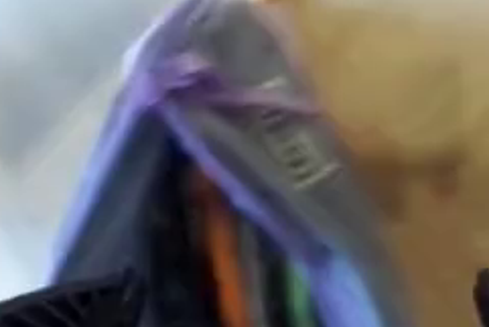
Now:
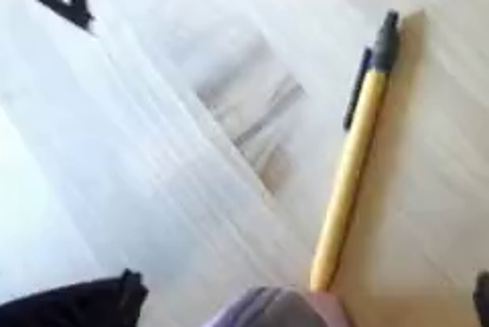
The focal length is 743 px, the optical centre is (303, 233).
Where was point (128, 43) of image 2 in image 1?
out of view
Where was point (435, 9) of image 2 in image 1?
out of view
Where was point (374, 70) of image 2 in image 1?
out of view
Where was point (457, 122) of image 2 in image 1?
out of view
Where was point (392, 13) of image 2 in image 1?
out of view
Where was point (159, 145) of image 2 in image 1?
out of view
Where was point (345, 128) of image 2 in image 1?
out of view
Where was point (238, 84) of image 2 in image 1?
out of view
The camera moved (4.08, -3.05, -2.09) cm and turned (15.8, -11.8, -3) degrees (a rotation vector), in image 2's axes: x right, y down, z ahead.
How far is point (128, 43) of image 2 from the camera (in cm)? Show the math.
In image 1: out of view, so can't triangulate
Depth: about 40.8 cm
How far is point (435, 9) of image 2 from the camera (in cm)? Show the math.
In image 1: out of view, so can't triangulate
Depth: about 37.3 cm
